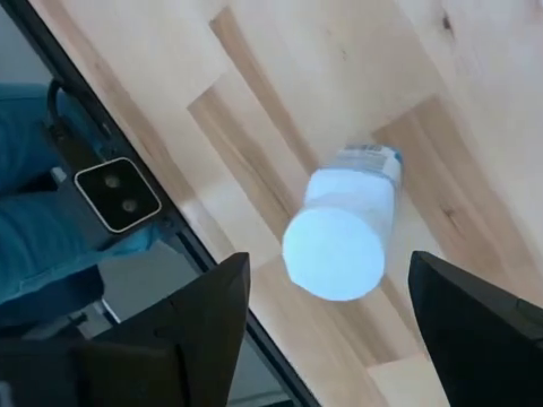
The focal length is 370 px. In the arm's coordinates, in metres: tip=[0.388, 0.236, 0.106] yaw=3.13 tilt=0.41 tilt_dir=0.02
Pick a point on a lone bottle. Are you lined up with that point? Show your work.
Lone bottle: at (341, 231)
Going straight down, the gripper lands at: (355, 237)
Gap right in the image ≈ -0.006 m
Gap up in the image ≈ 0.002 m
Image right, in the arm's axes = (cos(yaw), sin(yaw)) = (cos(3.13), sin(3.13)) = (-1.000, 0.012)
Image up, in the arm's axes = (-sin(yaw), cos(yaw)) = (-0.012, -1.000)
Move = gap right × image right + gap up × image up = -0.006 × (-1.000, 0.012) + 0.002 × (-0.012, -1.000) = (0.006, -0.002) m
Goal = tip + move = (0.388, 0.236) + (0.006, -0.002) = (0.394, 0.234) m
Distance to move = √(0.006² + (-0.002)²) = 0.006 m
Lined up (within 0.02 m)? 0.006 < 0.02, so yes
